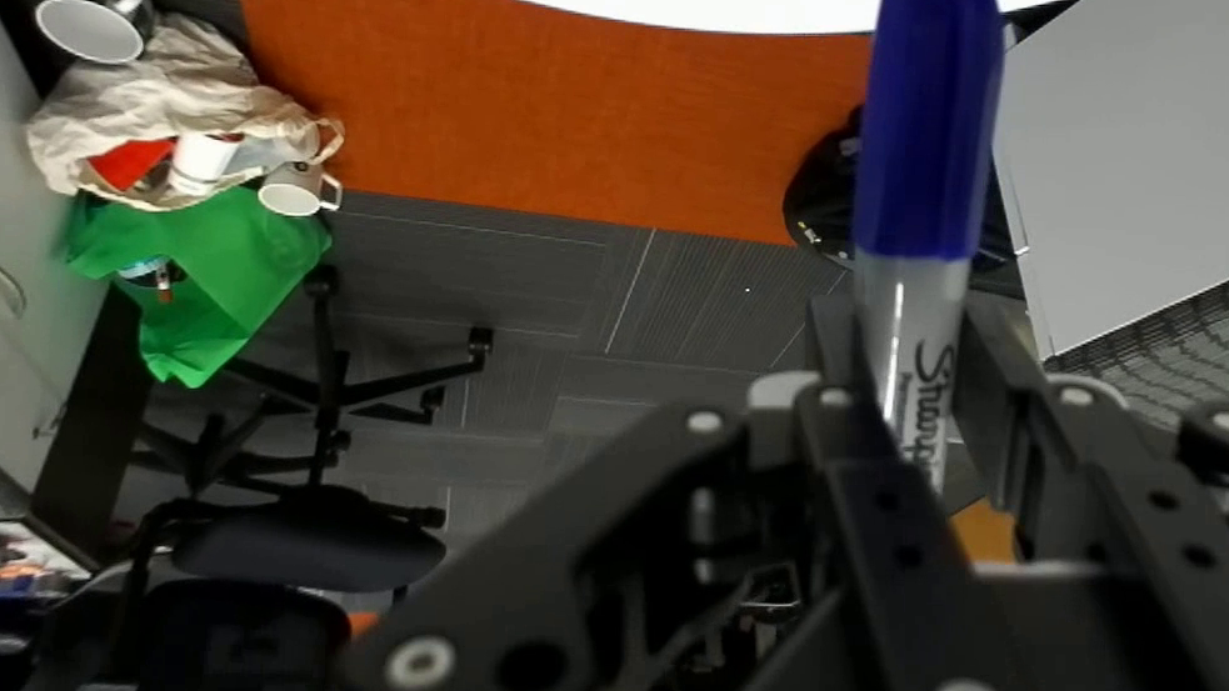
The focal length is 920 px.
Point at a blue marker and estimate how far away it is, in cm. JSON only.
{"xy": [907, 181], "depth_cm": 13.3}
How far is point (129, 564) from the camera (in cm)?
223.6
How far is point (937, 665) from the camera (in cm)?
7.3
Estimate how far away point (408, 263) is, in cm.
200.5
